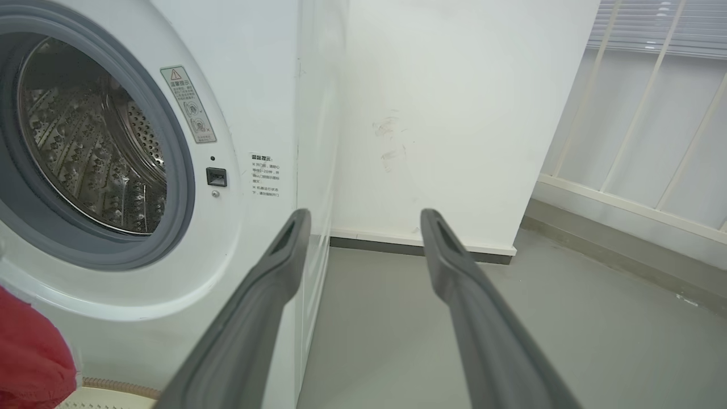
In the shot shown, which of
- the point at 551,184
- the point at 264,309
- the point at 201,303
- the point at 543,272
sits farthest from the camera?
the point at 551,184

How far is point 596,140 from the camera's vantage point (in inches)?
50.96

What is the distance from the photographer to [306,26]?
0.893 ft

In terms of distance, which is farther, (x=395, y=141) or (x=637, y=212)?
(x=637, y=212)

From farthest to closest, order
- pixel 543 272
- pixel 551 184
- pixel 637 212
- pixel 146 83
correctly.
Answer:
pixel 551 184 → pixel 637 212 → pixel 543 272 → pixel 146 83

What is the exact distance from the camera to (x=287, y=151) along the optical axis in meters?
0.30

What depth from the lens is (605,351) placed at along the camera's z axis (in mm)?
750

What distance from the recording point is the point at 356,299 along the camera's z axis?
83.7 cm

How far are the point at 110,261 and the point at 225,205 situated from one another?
0.706 ft

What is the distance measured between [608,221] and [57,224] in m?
1.96

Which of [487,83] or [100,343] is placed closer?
[100,343]

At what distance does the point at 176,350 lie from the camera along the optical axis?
0.44 metres

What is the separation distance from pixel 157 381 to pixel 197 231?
0.33 meters

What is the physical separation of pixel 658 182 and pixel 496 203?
84.4cm

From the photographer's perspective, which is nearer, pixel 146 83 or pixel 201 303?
pixel 146 83

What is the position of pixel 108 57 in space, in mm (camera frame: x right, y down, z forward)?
(-263, -148, 278)

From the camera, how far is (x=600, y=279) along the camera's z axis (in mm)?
1056

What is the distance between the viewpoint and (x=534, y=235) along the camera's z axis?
1326 millimetres

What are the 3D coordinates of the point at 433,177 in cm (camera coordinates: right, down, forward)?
(23.8, -8.0, 95.4)

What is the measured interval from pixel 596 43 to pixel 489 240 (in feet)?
3.23

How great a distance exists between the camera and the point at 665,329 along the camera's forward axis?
0.84 metres

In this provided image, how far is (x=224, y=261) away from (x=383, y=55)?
0.71m

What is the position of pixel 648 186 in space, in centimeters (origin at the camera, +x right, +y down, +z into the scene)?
(126.5, -6.2, 119.7)
